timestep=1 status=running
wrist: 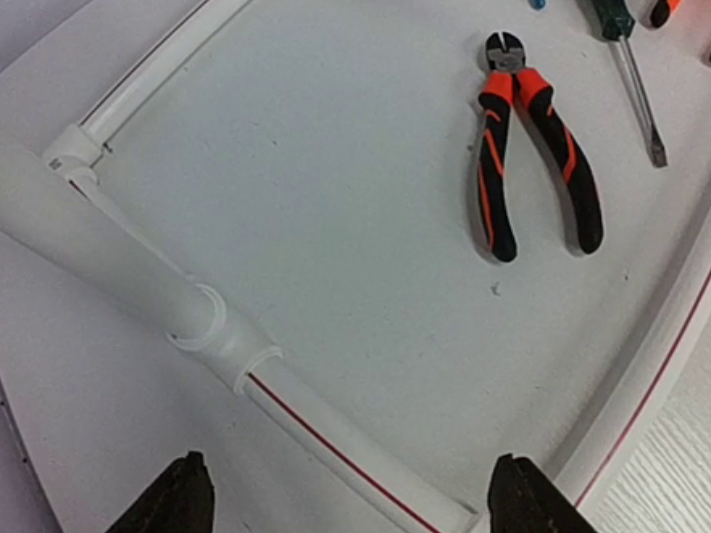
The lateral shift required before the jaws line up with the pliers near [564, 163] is 4.7 in right.
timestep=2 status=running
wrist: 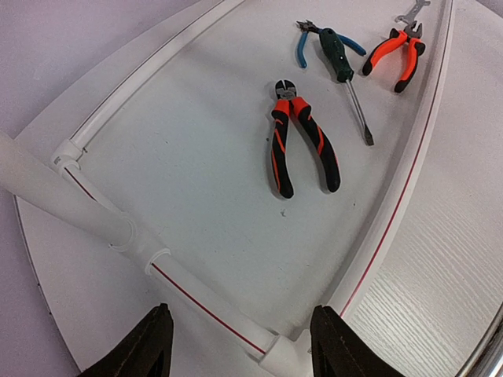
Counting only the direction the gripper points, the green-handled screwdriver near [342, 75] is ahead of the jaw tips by 11.2 in.
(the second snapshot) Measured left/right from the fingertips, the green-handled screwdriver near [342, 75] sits 5.0 in right.
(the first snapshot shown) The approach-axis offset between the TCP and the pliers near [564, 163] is 8.6 in.
